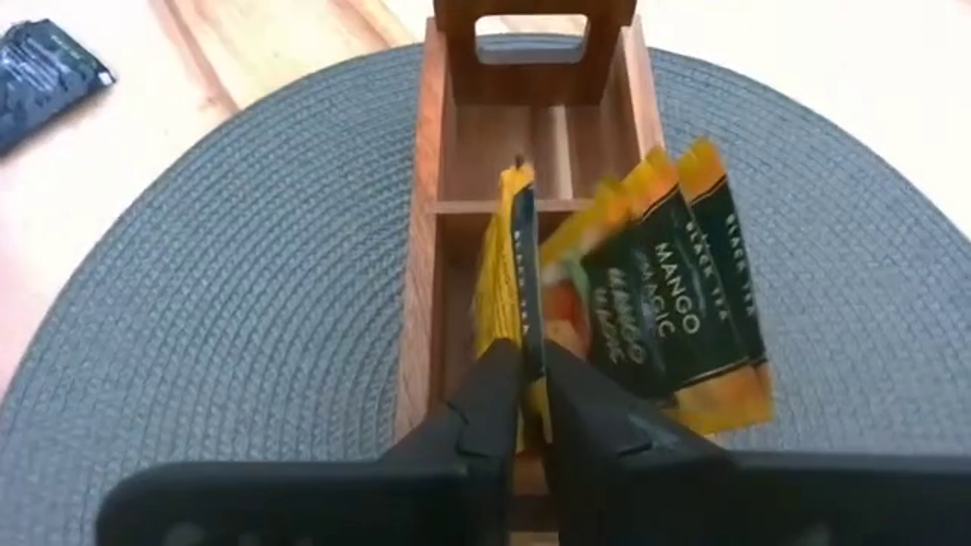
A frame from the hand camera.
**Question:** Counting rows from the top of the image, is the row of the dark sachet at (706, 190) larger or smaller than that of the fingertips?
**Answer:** smaller

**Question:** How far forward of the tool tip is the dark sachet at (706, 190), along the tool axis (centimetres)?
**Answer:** about 1.6 cm

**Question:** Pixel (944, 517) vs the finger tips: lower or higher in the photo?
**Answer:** lower

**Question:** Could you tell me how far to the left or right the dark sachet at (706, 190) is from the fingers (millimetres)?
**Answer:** right 40 mm

